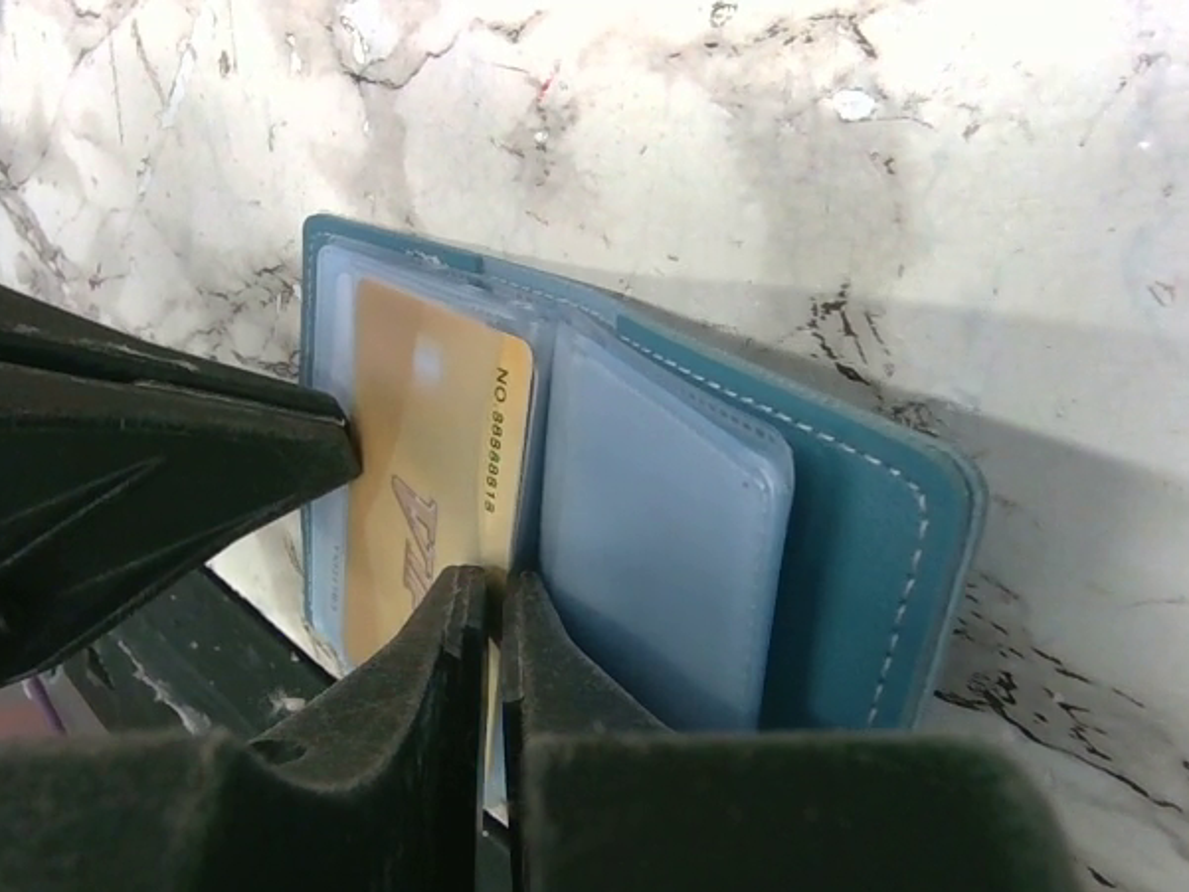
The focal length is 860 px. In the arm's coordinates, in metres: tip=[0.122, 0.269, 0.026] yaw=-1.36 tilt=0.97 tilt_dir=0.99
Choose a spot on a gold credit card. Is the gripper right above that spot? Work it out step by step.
Gold credit card: at (444, 370)
Going straight down, the gripper lands at: (557, 567)
Error right in the picture ~ -0.015 m
Error up in the picture ~ 0.036 m
Picture right, in the arm's axes = (cos(yaw), sin(yaw)) = (cos(-1.36), sin(-1.36)) = (0.209, -0.978)
Picture up, in the arm's axes = (-sin(yaw), cos(yaw)) = (0.978, 0.209)
Move = error right * picture right + error up * picture up = -0.015 * (0.209, -0.978) + 0.036 * (0.978, 0.209) = (0.032, 0.022) m
Target = tip + move = (0.122, 0.269) + (0.032, 0.022) = (0.154, 0.291) m
Length of the move = sqrt(0.032**2 + 0.022**2) = 0.039 m
Lined up (within 0.02 m)? 0.039 >= 0.02, so no
